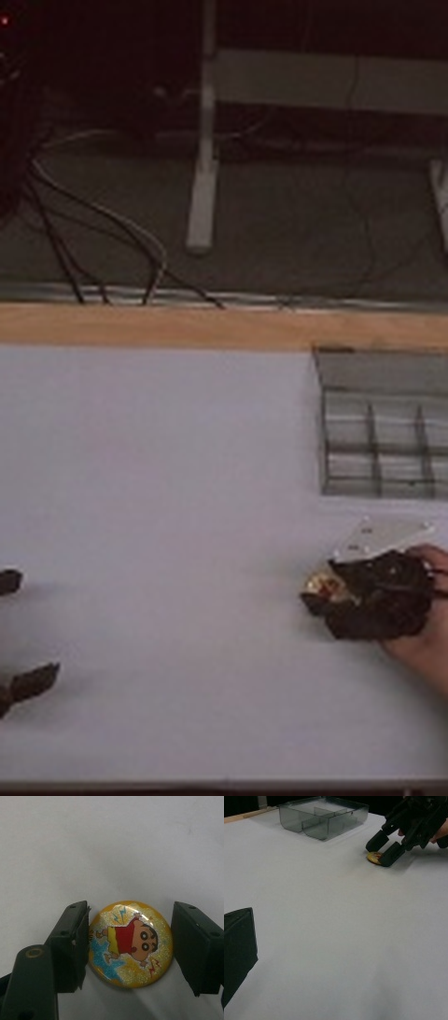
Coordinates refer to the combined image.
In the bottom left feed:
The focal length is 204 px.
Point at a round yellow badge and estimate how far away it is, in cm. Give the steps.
Location: (130, 944)
Opposite edges: (130, 900), (130, 987)
Span in pixels = 987 - 900 = 87 px
Actual span ~ 3.8 cm
Distance = focal length * actual span / span in pixels = 204 * 3.8 / 87 = 8.9 cm
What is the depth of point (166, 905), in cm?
11.7
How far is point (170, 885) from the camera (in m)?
0.123
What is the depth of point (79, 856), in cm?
12.9
